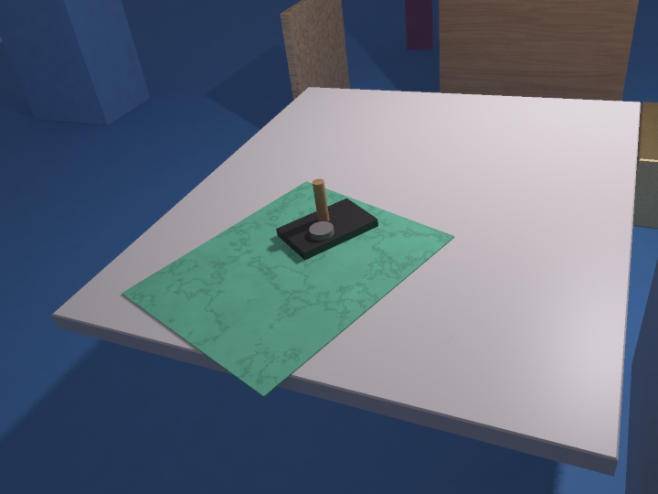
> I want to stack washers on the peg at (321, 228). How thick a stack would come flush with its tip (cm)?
1.0
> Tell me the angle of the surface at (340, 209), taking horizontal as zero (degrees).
0
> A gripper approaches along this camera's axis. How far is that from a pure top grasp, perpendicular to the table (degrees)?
55
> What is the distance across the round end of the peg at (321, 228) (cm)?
3.6
